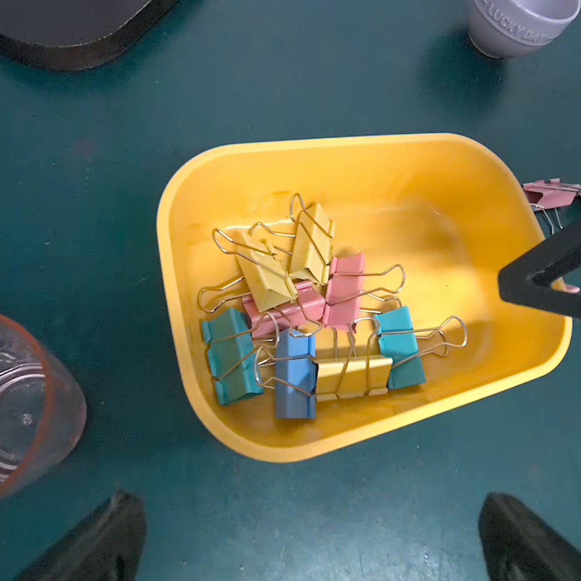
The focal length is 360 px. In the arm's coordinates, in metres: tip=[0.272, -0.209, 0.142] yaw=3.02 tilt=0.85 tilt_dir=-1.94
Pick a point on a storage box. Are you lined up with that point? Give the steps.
Storage box: pixel (415, 183)
Where the gripper would land if lowered vertically: (254, 477)
Gap right in the picture ≈ 0.109 m
Gap up in the picture ≈ 0.195 m
Picture right, in the arm's axes = (cos(yaw), sin(yaw)) = (cos(3.02), sin(3.02)) = (-0.993, 0.121)
Picture up, in the arm's axes = (-sin(yaw), cos(yaw)) = (-0.121, -0.993)
Move = gap right × picture right + gap up × picture up = 0.109 × (-0.993, 0.121) + 0.195 × (-0.121, -0.993) = (-0.132, -0.180) m
Goal = tip + move = (0.272, -0.209) + (-0.132, -0.180) = (0.140, -0.389) m
Length of the move = √((-0.132)² + (-0.180)²) = 0.223 m
Lined up (within 0.02 m)? 0.223 ≥ 0.02, so no
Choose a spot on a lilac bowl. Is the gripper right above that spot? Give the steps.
Lilac bowl: pixel (522, 22)
Where the gripper would land if lowered vertically: (254, 477)
Gap right in the picture ≈ 0.225 m
Gap up in the picture ≈ 0.366 m
Picture right, in the arm's axes = (cos(yaw), sin(yaw)) = (cos(3.02), sin(3.02)) = (-0.993, 0.121)
Picture up, in the arm's axes = (-sin(yaw), cos(yaw)) = (-0.121, -0.993)
Move = gap right × picture right + gap up × picture up = 0.225 × (-0.993, 0.121) + 0.366 × (-0.121, -0.993) = (-0.268, -0.336) m
Goal = tip + move = (0.272, -0.209) + (-0.268, -0.336) = (0.004, -0.545) m
Length of the move = √((-0.268)² + (-0.336)²) = 0.430 m
Lined up (within 0.02 m)? 0.430 ≥ 0.02, so no
